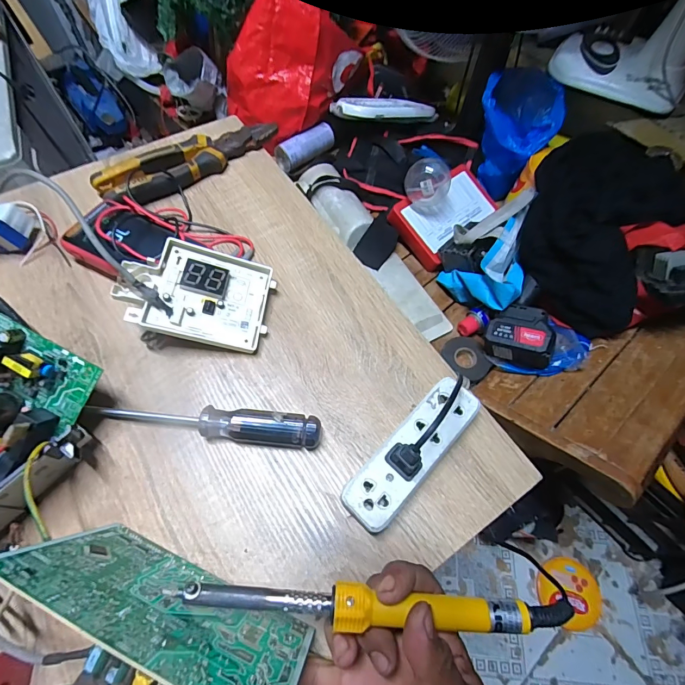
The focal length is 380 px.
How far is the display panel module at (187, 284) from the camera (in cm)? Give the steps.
Edges: (113, 285), (267, 332)
True size parallel to the image plane ≈ 15.4 cm
Size in the image = √((267 − 113)² + (332 − 285)²) = 161 px
Distance from the camera = focal length × true size / size in the image = 380 × 15.4 / 161 = 36.3 cm
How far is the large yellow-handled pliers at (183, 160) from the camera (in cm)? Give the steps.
Edges: (97, 193), (277, 132)
True size parallel to the image plane ≈ 24.0 cm
Size in the image = √((277 − 97)² + (193 − 132)²) = 190 px
Distance from the camera = focal length × true size / size in the image = 380 × 24.0 / 190 = 48.0 cm
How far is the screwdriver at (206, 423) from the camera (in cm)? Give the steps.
Edges: (85, 411), (322, 433)
True size parallel to the image plane ≈ 20.8 cm
Size in the image = √((322 − 85)² + (433 − 411)²) = 238 px
Distance from the camera = focal length × true size / size in the image = 380 × 20.8 / 238 = 33.2 cm
